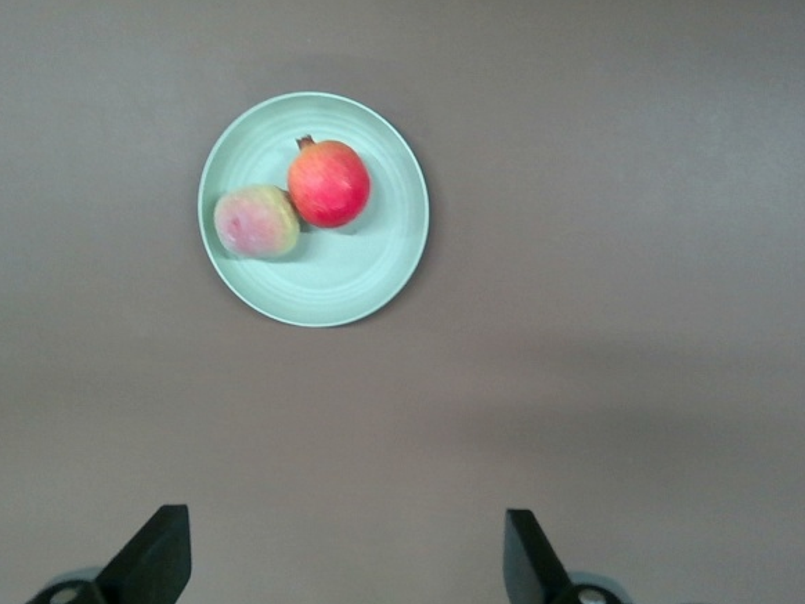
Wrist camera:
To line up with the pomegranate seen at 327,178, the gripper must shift left.
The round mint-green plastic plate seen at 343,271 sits 55.5 centimeters from the camera.
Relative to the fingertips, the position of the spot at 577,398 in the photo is higher.
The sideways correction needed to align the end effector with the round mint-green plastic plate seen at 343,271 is 3.1 centimeters to the left.
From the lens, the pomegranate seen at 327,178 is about 47.3 centimeters away.
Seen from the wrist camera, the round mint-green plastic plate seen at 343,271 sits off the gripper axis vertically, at 7.0 centimeters up.
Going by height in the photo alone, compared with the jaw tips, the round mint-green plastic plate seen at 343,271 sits higher.
